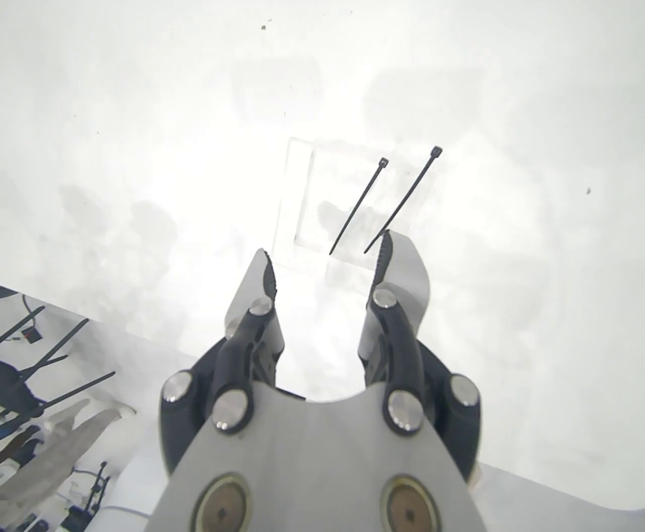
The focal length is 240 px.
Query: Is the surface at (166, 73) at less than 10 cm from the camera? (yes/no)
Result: No.
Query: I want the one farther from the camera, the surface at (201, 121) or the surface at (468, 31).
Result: The surface at (201, 121).
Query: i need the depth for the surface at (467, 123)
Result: 15.0 cm.
